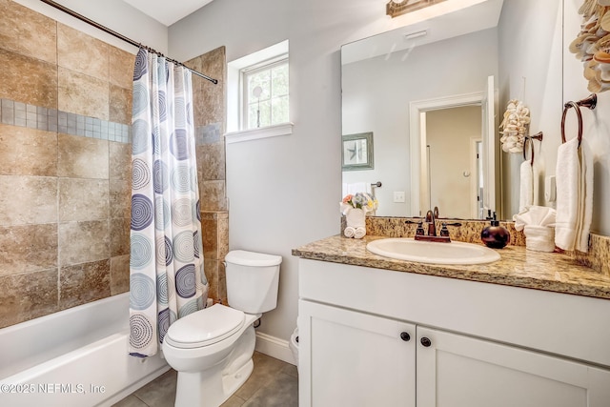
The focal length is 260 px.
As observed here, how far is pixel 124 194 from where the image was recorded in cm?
210

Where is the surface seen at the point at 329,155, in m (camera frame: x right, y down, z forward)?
(0.15, -0.30, 1.63)

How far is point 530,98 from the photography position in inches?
43.3

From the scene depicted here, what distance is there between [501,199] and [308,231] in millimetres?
1045

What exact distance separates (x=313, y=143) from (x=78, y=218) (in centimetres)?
172

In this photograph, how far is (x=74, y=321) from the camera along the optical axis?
1.74 meters

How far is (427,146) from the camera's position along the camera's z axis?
136 cm

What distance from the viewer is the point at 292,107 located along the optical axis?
1751mm

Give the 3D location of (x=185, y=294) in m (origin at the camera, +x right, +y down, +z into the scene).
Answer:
(-0.78, 0.59, 1.70)

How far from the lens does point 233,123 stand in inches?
82.5

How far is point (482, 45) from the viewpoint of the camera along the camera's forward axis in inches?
48.4

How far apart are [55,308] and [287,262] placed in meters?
1.55

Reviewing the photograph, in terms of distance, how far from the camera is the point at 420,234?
1.28m

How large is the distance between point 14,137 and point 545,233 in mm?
2756

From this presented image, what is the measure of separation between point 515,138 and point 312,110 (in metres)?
1.08

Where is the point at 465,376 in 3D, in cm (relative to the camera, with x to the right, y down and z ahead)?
(51, 55, 83)

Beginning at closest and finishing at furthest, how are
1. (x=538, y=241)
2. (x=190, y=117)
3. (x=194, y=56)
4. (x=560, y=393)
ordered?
(x=560, y=393) < (x=538, y=241) < (x=190, y=117) < (x=194, y=56)

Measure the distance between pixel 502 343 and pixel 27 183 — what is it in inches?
98.3

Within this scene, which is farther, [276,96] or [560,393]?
[276,96]

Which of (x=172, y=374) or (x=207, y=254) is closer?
(x=172, y=374)

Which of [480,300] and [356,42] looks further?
[356,42]

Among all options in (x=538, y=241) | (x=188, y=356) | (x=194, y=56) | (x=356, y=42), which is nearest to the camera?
(x=538, y=241)

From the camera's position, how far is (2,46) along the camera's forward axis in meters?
1.51
